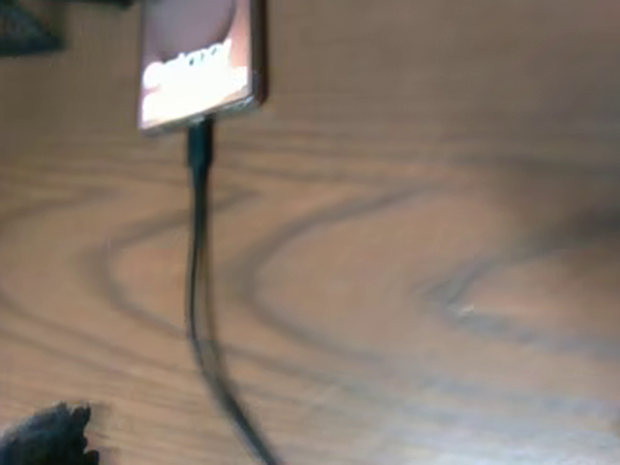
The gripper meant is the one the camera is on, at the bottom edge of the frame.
I need to move sideways to line up with the phone, and the move is 7.9 cm to the left.
The z-distance from the camera to the phone is 33.1 cm.
